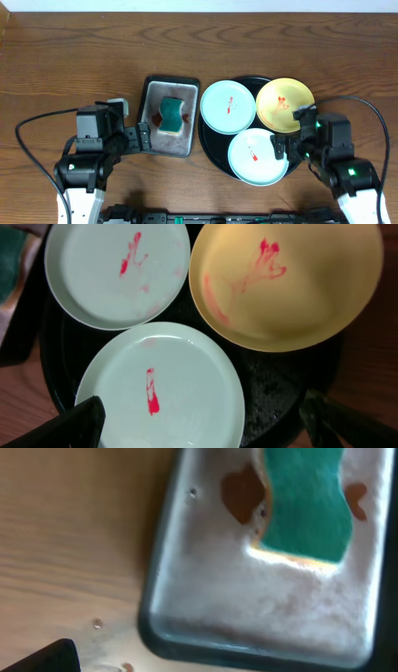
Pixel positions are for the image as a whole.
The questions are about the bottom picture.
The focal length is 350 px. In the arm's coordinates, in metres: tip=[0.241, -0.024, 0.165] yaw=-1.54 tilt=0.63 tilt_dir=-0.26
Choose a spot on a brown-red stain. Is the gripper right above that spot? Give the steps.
Brown-red stain: pixel (238, 495)
Spot straight below the gripper: (189, 612)
Gap right in the picture ≈ 0.035 m
Gap up in the picture ≈ 0.088 m
Picture right, in the arm's axes = (cos(yaw), sin(yaw)) = (cos(-1.54), sin(-1.54)) = (0.031, -1.000)
Picture up, in the arm's axes = (-sin(yaw), cos(yaw)) = (1.000, 0.031)
Move = gap right * picture right + gap up * picture up = 0.035 * (0.031, -1.000) + 0.088 * (1.000, 0.031) = (0.089, -0.032) m
New position = tip + move = (0.241, -0.024) + (0.089, -0.032) = (0.330, -0.056) m
Length of the move = sqrt(0.089^2 + (-0.032)^2) = 0.095 m
Lined up (within 0.02 m)? 0.095 >= 0.02, so no
